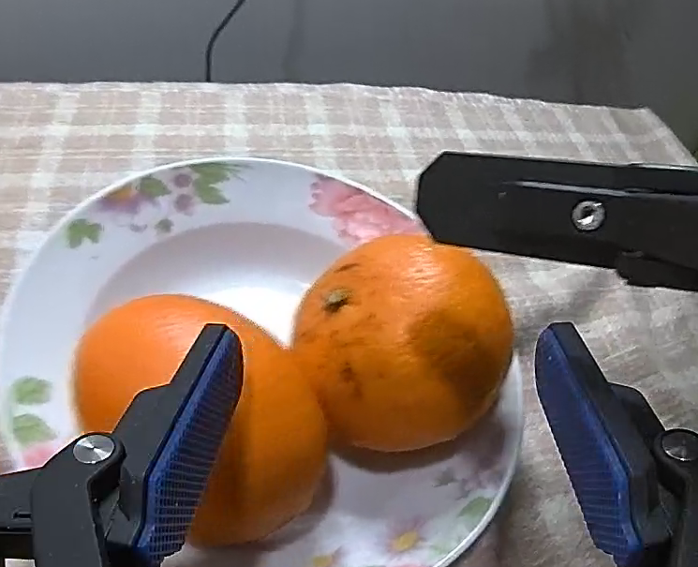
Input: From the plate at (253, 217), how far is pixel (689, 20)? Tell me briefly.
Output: Approximately 24.7 inches.
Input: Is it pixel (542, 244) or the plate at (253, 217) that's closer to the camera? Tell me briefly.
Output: Pixel (542, 244) is the nearer one.
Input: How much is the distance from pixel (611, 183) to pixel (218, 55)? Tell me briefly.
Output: About 17.7 inches apart.
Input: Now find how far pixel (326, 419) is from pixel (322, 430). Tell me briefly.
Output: Straight line: 0.7 inches.
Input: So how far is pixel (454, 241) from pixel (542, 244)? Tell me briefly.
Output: That's roughly 0.7 inches.
